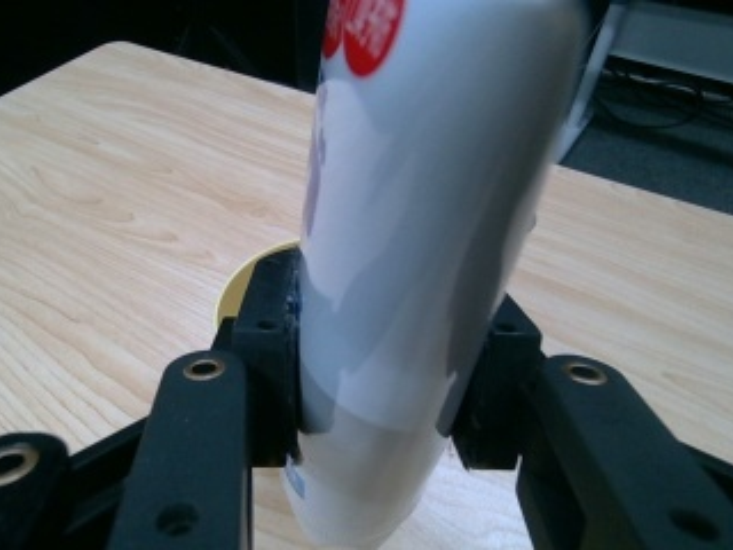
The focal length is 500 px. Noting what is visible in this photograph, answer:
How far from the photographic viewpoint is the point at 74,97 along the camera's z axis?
1.720ft

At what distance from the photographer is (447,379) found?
7.2cm

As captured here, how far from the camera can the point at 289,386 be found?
0.256ft

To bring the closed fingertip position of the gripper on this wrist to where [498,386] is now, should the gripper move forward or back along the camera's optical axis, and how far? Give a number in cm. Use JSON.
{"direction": "back", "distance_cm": 3.4}

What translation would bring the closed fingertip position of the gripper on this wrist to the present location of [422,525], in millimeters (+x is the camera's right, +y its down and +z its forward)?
(28, 117, 135)

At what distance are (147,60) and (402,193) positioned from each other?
25.28 inches

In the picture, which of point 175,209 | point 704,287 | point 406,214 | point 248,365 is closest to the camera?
point 406,214

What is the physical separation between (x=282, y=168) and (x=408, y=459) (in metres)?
0.387

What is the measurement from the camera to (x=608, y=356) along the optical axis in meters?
0.315

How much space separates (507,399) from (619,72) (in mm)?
2117

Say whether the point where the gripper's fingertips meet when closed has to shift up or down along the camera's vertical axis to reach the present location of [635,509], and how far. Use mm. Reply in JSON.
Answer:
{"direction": "down", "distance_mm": 16}

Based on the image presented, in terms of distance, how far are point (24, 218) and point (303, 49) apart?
1128 mm

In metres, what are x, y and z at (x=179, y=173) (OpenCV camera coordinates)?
(-0.168, -0.092, 0.434)

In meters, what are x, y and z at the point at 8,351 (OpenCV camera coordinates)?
(-0.236, 0.051, 0.307)

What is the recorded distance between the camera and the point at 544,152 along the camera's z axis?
54 millimetres

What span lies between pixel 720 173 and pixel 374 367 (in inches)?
71.94

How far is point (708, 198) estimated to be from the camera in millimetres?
1472

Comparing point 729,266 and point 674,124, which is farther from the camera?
point 674,124

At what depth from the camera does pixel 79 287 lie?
34.3cm

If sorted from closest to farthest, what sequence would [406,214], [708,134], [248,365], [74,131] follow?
1. [406,214]
2. [248,365]
3. [74,131]
4. [708,134]

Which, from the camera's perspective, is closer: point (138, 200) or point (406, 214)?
point (406, 214)

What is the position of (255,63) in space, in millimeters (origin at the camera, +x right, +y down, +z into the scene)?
(-348, -662, 1526)

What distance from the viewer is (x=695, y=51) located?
4.499 ft

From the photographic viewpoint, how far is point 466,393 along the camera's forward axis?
3.22 inches

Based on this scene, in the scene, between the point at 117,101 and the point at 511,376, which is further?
the point at 117,101

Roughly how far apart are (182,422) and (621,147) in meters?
1.814

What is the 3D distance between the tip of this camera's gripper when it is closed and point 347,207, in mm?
56
